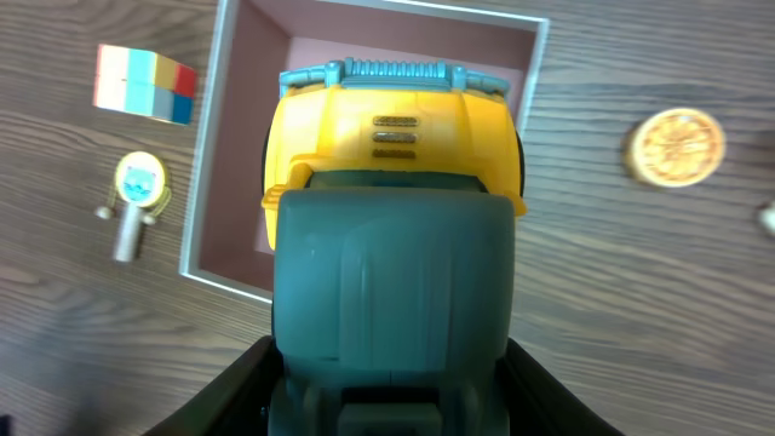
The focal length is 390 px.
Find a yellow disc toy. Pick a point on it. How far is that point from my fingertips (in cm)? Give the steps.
Where the fingertips would meet: pixel (383, 360), depth ≈ 9.5 cm
Yellow disc toy: pixel (676, 145), depth ≈ 25.3 cm
Ahead = object depth - fingertip depth = 25.3 - 9.5 = 15.8 cm
Right of the fingertips ≈ 19.0 cm
Down from the fingertips ≈ -8.1 cm
Straight-line distance = √(ahead² + right² + down²) = √(15.8² + 19.0² + (-8.1)²) = 26.0 cm
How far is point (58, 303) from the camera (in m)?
0.404
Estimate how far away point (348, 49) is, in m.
0.312
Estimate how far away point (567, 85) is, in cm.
28.5
